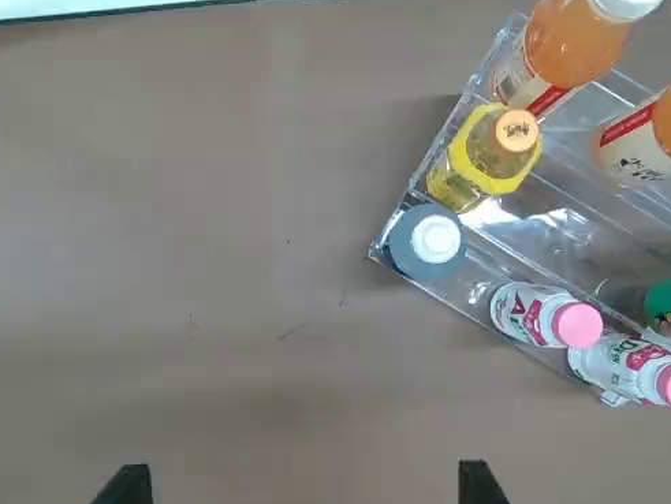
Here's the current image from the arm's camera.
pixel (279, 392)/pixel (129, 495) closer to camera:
pixel (129, 495)
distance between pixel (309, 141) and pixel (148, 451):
443 mm
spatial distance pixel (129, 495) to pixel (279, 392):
549 mm
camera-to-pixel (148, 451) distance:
662 mm
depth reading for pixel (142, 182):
672 mm
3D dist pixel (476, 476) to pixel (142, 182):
630 mm
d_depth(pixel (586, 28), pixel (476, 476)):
189 mm
